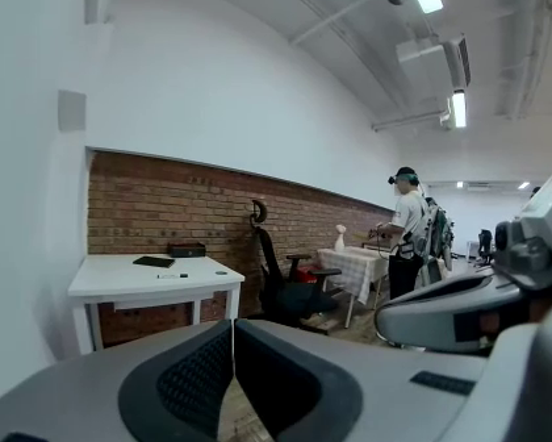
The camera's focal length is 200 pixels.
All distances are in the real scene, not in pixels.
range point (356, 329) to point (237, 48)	2.93 meters
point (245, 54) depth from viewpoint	1.49 meters
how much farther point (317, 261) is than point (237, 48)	0.84 meters
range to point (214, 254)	1.53 meters
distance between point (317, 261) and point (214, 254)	1.22 meters
